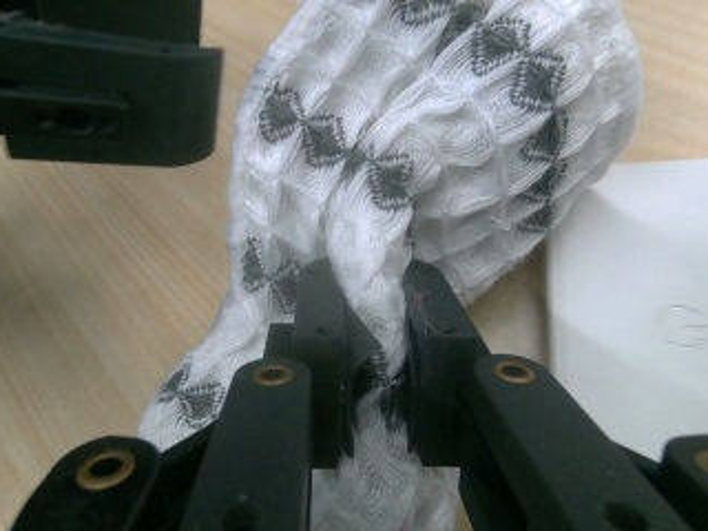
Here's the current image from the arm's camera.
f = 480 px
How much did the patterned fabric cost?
Can't tell from the photo.
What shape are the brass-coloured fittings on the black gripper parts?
They are round rings with a hole in the middle.
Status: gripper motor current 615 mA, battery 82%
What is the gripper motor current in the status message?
615 mA
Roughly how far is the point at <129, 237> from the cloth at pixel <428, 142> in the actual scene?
I'd say 13.0 cm.
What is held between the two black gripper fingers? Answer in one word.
Cloth
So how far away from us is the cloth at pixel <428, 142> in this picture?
7.9 cm from the camera.
